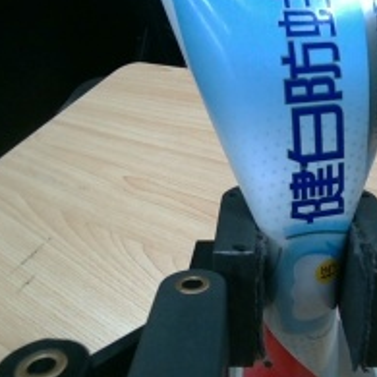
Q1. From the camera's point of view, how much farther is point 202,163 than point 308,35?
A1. Around 31.1 centimeters

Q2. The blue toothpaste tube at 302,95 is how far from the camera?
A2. Around 6.7 centimeters

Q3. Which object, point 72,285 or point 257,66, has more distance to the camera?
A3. Point 72,285

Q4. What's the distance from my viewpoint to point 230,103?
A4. Around 7.1 centimeters

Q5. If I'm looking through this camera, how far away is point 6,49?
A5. Around 128.7 centimeters

